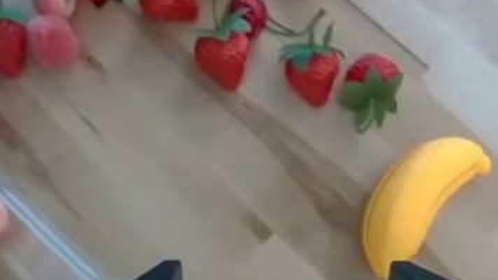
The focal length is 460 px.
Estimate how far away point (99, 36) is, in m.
0.282
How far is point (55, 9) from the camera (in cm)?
26.5
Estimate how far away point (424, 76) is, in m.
0.288
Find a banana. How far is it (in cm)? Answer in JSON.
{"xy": [414, 203], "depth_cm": 24.3}
